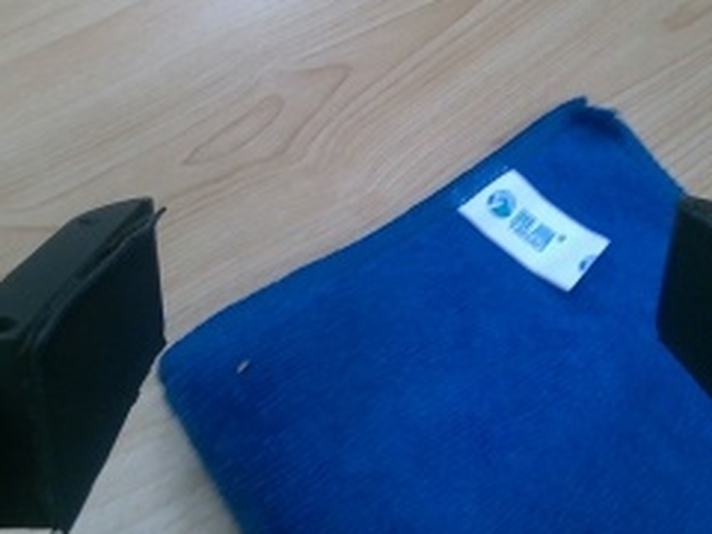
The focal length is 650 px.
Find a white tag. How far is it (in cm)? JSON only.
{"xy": [544, 238], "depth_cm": 17.4}
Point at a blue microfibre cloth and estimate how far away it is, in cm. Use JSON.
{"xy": [431, 404], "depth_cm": 14.8}
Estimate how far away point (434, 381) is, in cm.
15.1
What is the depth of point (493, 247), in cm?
17.2
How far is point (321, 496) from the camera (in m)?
0.136
